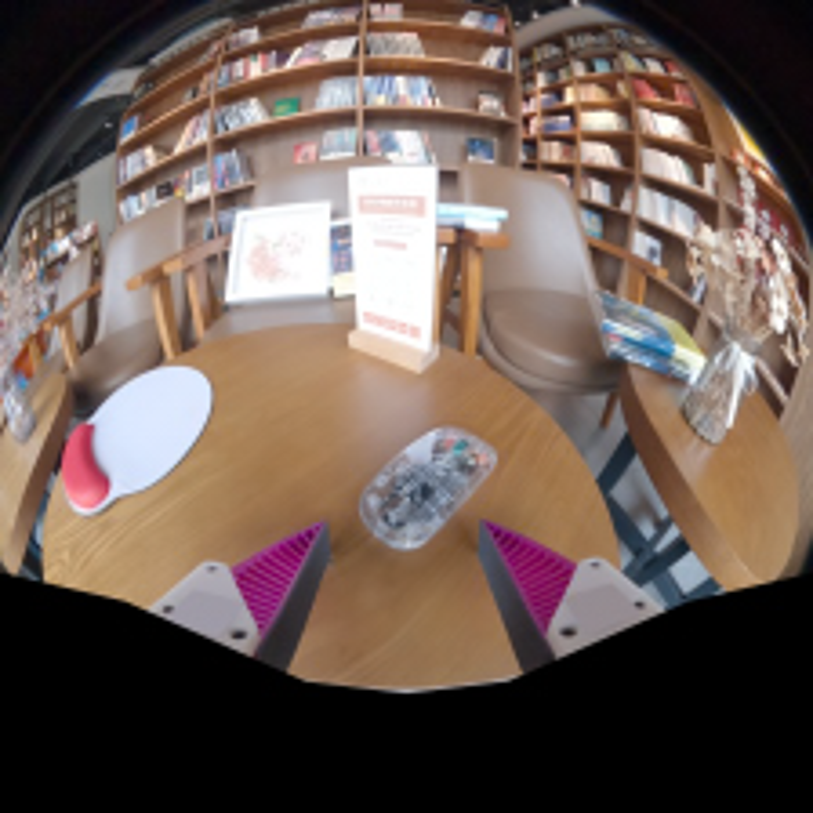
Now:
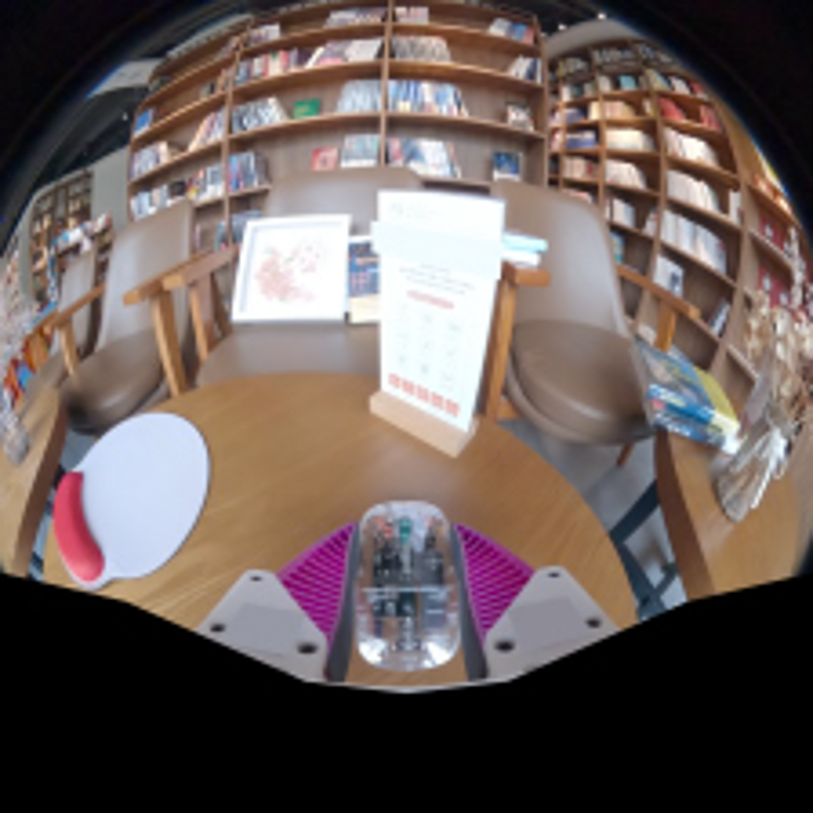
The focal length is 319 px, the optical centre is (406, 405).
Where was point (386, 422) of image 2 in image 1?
[362, 352]
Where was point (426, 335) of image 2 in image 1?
[389, 273]
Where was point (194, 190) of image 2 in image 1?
[180, 190]
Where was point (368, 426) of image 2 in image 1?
[347, 356]
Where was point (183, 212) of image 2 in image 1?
[176, 206]
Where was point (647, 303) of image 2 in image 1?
[626, 276]
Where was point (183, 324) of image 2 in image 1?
[180, 308]
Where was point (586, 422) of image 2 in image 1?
[554, 369]
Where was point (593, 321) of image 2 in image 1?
[565, 287]
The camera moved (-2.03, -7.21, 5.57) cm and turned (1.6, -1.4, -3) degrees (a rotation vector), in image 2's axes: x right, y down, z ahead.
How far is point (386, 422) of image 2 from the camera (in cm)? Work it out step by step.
In image 1: (362, 352)
Lens distortion: small
With the camera's turn undone = (362, 352) rotated by (-1.6, 1.4, 3) degrees = (373, 359)
Parallax in y = 359 − 422 = -63 px
Pixels from centre = 359 − 405 = -46 px
Depth = (focal length × move down − pixels from centre × move ahead) / parallax = (319 × (-7.21) − (-46) × 5.57) / (-63) = (-2299.99 − (-256.22)) / (-63) = -2043.77 / (-63) = 32.4 cm
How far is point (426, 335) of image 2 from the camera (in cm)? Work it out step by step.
In image 1: (389, 273)
Lens distortion: too large to triangulate
Depth ≈ 26.4 cm
